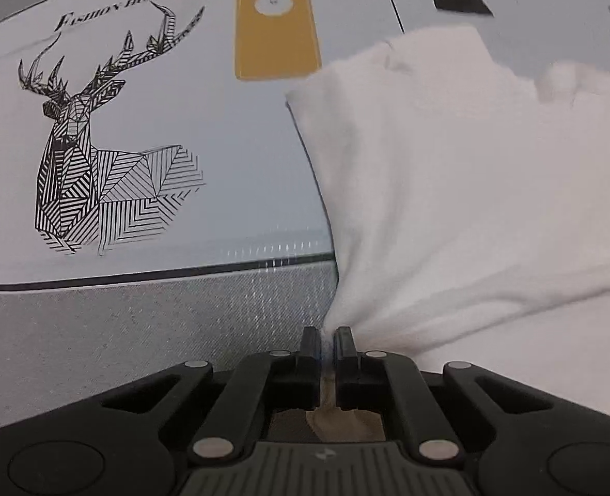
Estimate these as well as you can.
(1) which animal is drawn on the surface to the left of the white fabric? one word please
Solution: deer
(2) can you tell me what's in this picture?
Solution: a black gripper is holding the edge of a piece of white fabric over a pale surface printed with a geometric deer and a yellowish tag-like shape.
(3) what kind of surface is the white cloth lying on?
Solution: a pale grey printed surface
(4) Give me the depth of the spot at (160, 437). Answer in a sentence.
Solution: The spot at (160, 437) appears at a camera distance of 64 mm.
